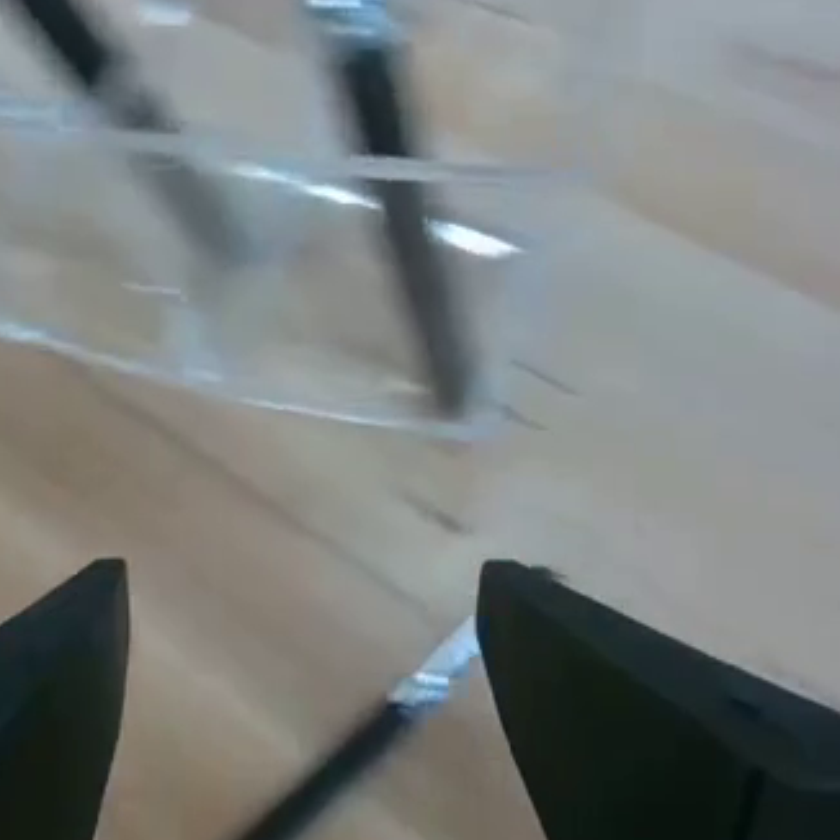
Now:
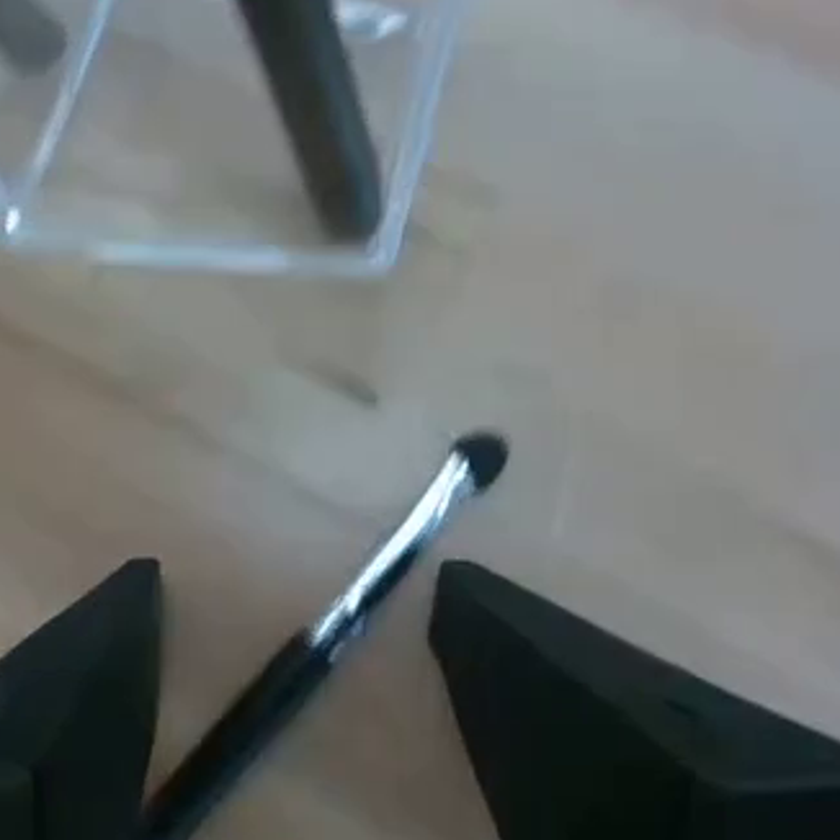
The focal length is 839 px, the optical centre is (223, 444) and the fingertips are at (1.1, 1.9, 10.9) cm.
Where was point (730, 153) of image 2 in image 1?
[773, 362]
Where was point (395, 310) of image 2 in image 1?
[487, 468]
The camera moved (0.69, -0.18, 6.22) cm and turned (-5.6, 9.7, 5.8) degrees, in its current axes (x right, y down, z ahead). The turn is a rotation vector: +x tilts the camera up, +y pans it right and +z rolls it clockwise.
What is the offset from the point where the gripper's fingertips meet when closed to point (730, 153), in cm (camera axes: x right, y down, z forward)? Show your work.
Match in image 1: (773, 362)
Lens distortion: small
Without the rotation = (773, 362) rotated by (5.6, -9.7, -5.8) degrees = (582, 244)
Shift in x = 582 − 730 = -148 px
Pixels from centre = 582 − 223 = 359 px
Depth = (focal length × move right − pixels from centre × move ahead) / shift = (839 × 0.69 − 359 × 6.22) / (-148) = (578.91 − 2232.98) / (-148) = -1654.07 / (-148) = 11.2 cm
Right of the camera = (x − centre x) × depth / focal length = (730 − 223) × 11.2 / 839 = 6.8 cm
Down from the camera = (y − centre y) × depth / focal length = (153 − 444) × 11.2 / 839 = -3.9 cm
Offset = (right, down, depth) − fingertips = (6.8, -3.9, 11.2) − (1.1, 1.9, 10.9) = (5.7, -5.8, 0.3) cm
Between the fingers? no
